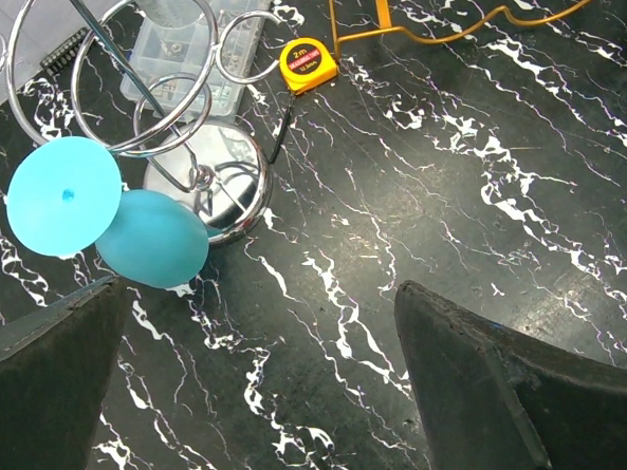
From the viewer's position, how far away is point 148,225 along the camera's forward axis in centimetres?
33.4

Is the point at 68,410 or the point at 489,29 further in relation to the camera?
the point at 489,29

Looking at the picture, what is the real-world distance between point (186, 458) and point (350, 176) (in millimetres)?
342

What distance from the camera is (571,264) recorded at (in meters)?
0.470

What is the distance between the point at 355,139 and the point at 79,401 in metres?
0.442

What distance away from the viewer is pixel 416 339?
134mm

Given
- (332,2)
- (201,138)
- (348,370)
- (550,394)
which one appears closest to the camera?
(550,394)

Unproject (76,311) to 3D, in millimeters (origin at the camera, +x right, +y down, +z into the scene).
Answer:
(-59, 19, 108)

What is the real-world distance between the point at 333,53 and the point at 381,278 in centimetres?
26.6

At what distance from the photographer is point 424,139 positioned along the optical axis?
507mm

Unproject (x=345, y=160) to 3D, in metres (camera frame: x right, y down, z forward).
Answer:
(0.034, -0.082, 0.509)

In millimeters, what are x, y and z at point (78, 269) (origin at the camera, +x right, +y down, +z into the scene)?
(-272, 41, 504)

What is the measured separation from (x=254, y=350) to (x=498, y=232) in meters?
0.276

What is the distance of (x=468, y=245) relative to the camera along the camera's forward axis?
0.481 m

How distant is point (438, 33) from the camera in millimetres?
532

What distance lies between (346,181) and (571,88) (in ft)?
0.835

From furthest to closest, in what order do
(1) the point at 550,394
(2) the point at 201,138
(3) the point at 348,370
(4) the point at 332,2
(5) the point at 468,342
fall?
1. (4) the point at 332,2
2. (2) the point at 201,138
3. (3) the point at 348,370
4. (5) the point at 468,342
5. (1) the point at 550,394

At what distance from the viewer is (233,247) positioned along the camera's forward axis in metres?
0.497

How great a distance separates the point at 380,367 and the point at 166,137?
0.343m

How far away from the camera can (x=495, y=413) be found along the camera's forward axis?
0.295 ft

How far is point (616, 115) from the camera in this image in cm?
49.8

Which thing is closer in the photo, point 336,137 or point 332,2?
point 336,137
